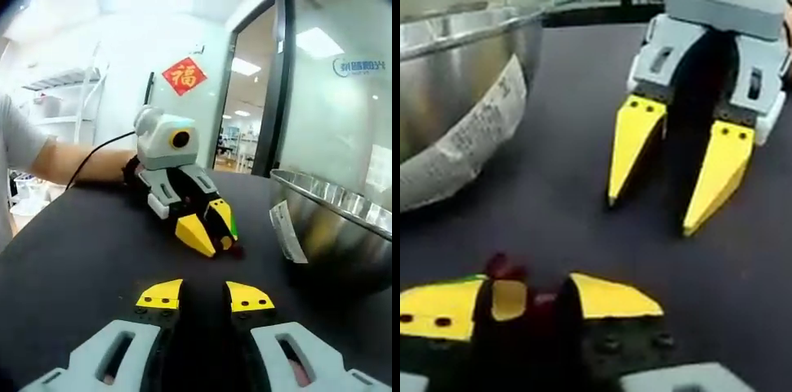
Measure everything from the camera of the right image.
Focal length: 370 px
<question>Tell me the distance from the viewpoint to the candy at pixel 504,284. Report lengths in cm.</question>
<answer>13.2</answer>
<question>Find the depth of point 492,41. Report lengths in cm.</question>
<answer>11.7</answer>
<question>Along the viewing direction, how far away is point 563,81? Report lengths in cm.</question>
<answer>37.8</answer>
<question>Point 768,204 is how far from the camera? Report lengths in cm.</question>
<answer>17.6</answer>
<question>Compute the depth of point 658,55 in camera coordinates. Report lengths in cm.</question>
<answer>20.4</answer>
